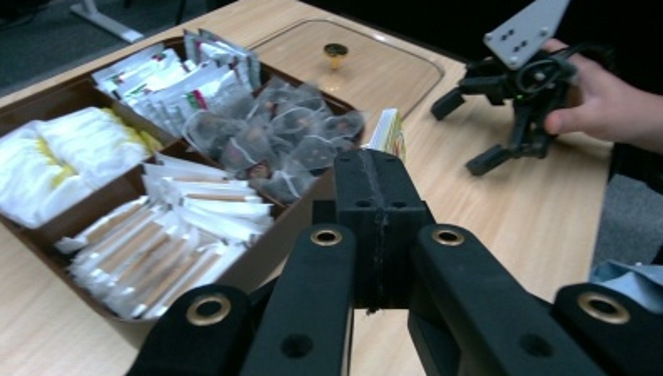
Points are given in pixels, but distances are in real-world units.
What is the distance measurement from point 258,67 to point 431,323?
1.103 feet

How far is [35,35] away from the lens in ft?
5.966

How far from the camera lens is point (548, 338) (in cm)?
5.1

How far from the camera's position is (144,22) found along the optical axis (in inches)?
78.20

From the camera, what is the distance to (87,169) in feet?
0.987

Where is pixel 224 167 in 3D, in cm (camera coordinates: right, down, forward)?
(-8.5, -1.6, 28.8)

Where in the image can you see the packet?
(389, 131)

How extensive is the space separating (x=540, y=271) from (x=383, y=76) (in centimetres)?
31.7

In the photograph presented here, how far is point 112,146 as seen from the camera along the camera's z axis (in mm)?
320

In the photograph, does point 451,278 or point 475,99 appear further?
point 475,99

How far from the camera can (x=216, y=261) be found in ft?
0.774

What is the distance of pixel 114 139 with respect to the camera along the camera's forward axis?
324 millimetres

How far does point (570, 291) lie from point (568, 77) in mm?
337

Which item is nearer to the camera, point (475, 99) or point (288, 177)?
point (288, 177)

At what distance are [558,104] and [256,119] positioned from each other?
0.942 ft

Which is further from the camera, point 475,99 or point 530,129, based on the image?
point 475,99

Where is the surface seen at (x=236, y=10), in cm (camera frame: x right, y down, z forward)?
(-15.8, -29.3, 59.9)

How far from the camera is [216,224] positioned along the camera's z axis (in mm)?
257
